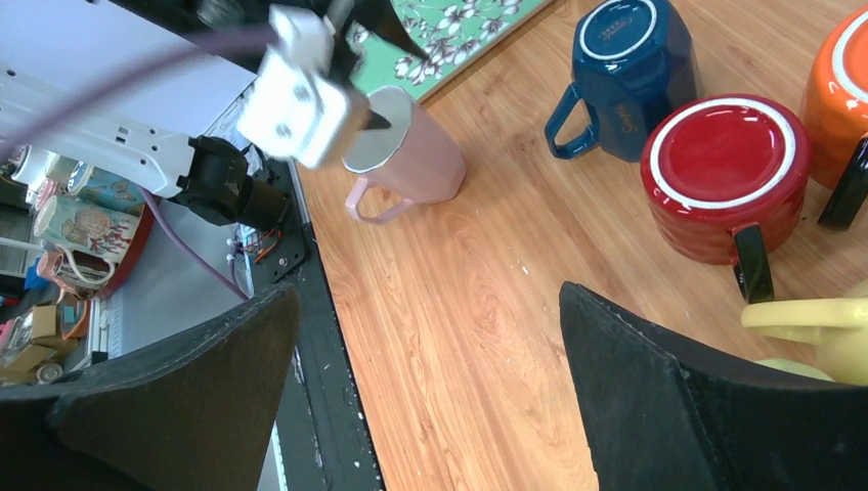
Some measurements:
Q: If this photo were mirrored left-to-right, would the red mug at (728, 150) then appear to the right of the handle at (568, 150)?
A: No
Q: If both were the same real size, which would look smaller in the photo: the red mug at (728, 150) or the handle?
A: The handle
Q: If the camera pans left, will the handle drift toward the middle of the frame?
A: No
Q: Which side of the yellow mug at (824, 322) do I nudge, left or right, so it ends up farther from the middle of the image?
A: Left
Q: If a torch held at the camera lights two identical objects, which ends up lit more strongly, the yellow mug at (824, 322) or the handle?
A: The yellow mug
